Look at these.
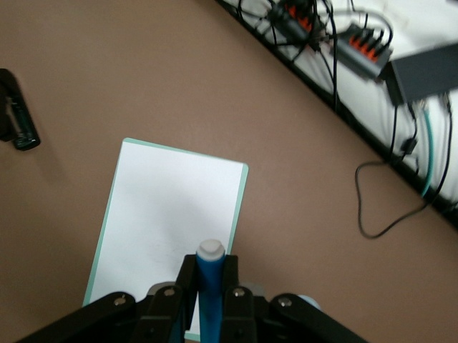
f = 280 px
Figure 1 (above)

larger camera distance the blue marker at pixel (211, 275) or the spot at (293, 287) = The spot at (293, 287).
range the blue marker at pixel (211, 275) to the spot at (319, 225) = 0.380 m.
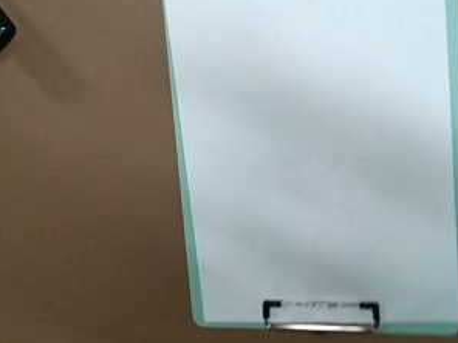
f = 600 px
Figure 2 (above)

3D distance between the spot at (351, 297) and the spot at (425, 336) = 0.066 m.
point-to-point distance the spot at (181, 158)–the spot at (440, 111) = 0.207 m.
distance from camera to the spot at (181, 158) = 0.501 m.
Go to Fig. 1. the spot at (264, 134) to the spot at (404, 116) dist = 0.260 m.
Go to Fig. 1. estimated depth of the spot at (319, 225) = 0.481 m.
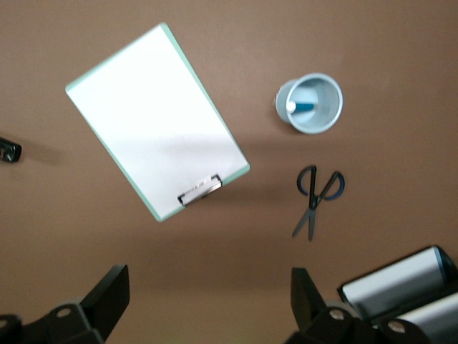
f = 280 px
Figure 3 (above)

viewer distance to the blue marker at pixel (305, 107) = 0.503 m.
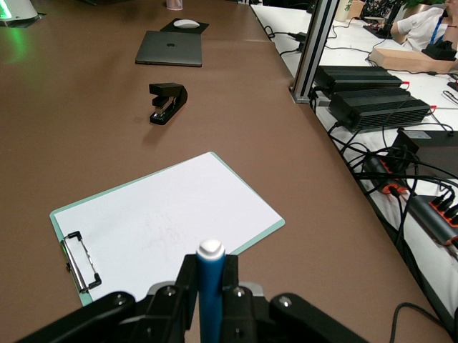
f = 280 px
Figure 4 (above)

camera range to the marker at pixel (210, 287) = 0.145 m.
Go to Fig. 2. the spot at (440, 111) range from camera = 0.444 m.
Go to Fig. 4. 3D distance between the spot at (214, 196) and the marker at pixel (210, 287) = 0.346 m.
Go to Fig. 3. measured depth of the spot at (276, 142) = 0.542 m.
